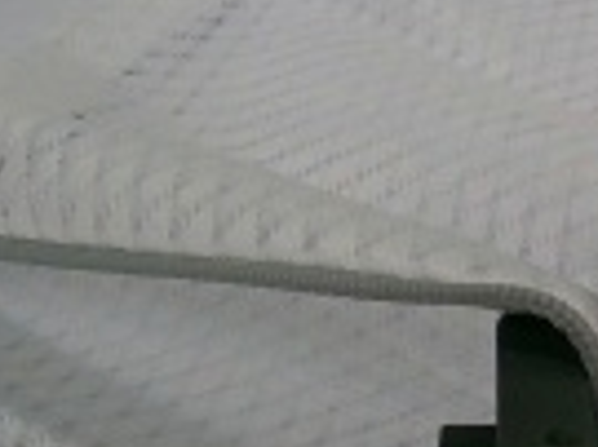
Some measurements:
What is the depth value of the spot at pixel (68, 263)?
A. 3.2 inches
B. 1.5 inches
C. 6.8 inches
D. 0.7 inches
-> C
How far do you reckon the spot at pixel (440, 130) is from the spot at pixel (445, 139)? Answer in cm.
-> 0.3 centimeters
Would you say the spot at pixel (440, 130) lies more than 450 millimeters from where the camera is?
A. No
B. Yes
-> A
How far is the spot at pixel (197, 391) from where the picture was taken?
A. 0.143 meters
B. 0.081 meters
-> A
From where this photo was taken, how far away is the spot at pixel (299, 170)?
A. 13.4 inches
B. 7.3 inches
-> B
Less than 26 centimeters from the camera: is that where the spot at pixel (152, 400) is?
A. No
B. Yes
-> B
